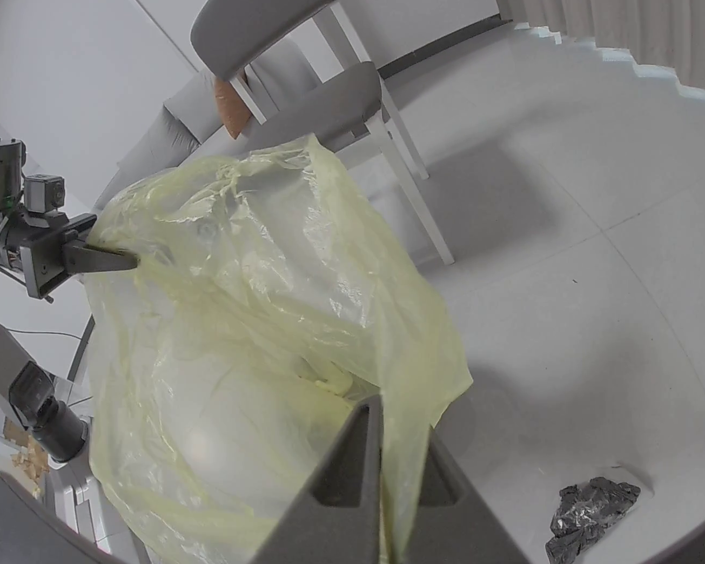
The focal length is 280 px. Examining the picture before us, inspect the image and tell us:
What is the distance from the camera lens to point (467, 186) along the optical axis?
2.503 feet

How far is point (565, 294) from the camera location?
47.2 centimetres

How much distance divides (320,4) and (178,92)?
1.566m

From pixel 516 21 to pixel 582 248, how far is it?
71.69 inches

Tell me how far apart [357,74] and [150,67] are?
2075 millimetres

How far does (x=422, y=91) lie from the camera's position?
1.272 m

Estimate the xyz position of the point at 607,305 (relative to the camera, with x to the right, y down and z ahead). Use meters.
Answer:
(0.486, 0.058, 0.409)

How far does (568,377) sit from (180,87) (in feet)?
7.911

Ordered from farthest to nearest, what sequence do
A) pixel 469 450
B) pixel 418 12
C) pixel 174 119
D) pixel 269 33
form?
pixel 174 119 → pixel 418 12 → pixel 269 33 → pixel 469 450

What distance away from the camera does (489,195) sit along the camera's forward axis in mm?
700

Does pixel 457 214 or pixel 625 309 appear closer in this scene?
pixel 625 309

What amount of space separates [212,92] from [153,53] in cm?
70.2

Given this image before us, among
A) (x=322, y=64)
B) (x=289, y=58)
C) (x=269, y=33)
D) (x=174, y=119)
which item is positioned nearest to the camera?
(x=269, y=33)

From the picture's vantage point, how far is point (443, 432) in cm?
48.9

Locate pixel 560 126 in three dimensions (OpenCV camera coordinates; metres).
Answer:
(0.659, -0.487, 0.660)

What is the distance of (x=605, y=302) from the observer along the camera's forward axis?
0.413 meters

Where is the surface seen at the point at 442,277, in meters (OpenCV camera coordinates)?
(0.221, -0.009, 0.664)

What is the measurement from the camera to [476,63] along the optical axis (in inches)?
45.73

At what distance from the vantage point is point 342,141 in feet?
1.356

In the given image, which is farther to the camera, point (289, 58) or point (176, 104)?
point (176, 104)

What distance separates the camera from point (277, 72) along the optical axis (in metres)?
1.048

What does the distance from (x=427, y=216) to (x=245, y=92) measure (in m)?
0.623

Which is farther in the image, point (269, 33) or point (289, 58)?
point (289, 58)
